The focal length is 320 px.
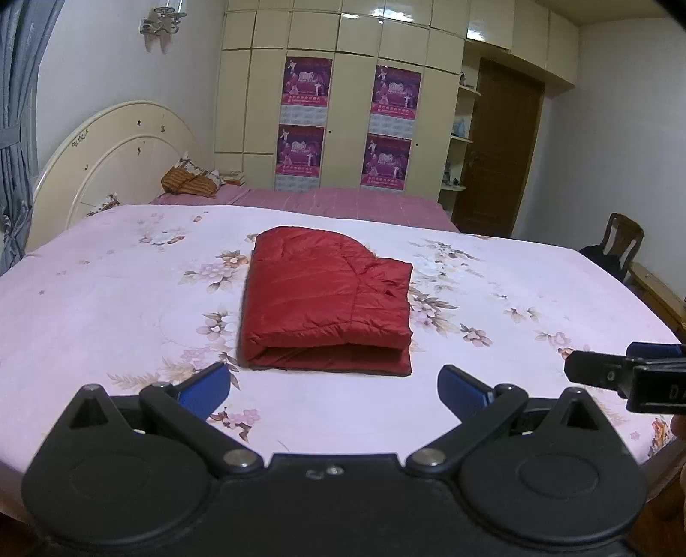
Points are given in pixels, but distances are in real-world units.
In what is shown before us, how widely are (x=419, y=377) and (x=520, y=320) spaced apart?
30.2 cm

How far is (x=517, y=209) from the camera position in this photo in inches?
131.02

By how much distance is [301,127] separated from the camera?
8.269ft

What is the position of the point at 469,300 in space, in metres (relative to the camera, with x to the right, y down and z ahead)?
(0.269, 0.017, 0.610)

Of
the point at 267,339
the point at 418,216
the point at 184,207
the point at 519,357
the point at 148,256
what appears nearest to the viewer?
the point at 267,339

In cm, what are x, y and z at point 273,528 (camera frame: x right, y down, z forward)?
(-1.1, 4.2, 4.5)

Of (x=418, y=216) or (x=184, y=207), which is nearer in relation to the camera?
(x=184, y=207)

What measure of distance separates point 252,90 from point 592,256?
311.0 centimetres

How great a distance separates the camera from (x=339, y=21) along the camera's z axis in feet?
6.47

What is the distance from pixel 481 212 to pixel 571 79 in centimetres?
196.2

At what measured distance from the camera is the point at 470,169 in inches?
122.27

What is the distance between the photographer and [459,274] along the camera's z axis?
0.71m

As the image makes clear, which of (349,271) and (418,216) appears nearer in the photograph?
(349,271)

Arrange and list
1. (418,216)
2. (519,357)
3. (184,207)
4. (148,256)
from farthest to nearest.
(418,216)
(184,207)
(148,256)
(519,357)

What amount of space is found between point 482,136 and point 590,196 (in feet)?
4.42

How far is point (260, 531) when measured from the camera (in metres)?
0.04

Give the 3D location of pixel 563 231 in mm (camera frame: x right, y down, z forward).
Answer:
(2267, -603, 2567)

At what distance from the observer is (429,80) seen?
2247mm

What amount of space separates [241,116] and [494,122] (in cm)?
259.6

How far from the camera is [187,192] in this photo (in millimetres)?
1860

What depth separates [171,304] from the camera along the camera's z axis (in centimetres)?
47.5

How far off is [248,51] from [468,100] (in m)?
2.20

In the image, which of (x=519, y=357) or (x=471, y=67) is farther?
(x=471, y=67)
